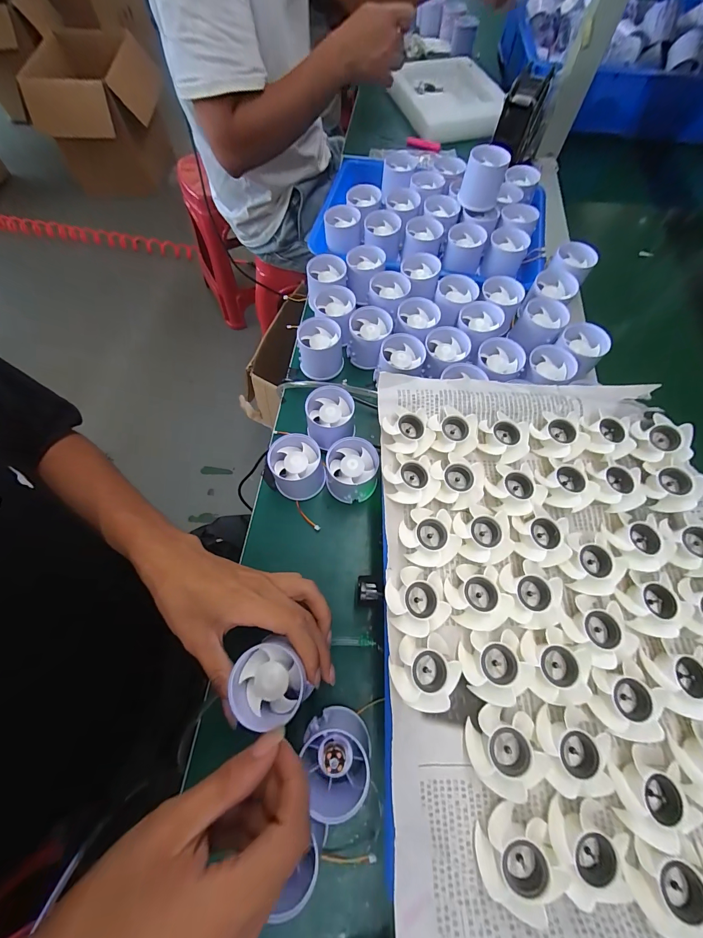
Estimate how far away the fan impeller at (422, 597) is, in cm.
23.3
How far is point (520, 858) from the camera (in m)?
0.172
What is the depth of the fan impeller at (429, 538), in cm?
25.3
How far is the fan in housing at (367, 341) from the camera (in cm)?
42.1
